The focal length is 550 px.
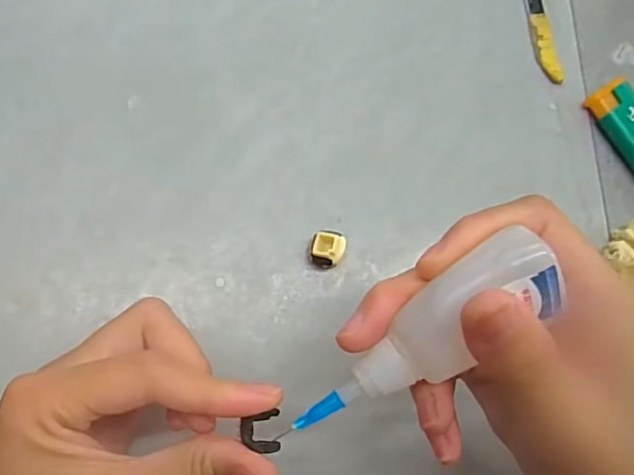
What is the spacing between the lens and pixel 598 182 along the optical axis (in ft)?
0.988

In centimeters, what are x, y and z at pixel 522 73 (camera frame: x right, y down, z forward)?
(10.5, -8.3, 30.7)

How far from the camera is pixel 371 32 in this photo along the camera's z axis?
298mm

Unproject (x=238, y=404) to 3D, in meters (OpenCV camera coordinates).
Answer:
(-0.025, 0.053, 0.167)

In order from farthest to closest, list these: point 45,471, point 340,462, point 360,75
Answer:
point 360,75 > point 340,462 > point 45,471

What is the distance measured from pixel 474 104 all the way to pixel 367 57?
6.1 cm

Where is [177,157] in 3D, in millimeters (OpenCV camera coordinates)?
(-68, -37, 264)

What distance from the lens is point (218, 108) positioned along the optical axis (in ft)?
0.897

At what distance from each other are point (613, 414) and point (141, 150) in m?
0.217

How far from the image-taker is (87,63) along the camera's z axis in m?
0.266

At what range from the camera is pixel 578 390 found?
0.548 feet

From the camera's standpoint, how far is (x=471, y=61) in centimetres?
30.5

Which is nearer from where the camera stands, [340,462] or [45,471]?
[45,471]

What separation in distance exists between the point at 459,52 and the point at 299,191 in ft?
0.374

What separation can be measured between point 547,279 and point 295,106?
160 mm

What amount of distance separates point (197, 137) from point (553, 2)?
20.3cm

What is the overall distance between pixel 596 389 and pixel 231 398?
0.363 ft

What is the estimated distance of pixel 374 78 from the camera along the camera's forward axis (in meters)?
0.293

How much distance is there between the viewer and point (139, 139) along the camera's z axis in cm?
26.3

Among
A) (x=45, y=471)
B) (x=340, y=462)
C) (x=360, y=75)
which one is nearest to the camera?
(x=45, y=471)

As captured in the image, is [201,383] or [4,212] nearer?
[201,383]

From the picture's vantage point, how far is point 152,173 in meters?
0.260

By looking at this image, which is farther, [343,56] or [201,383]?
[343,56]
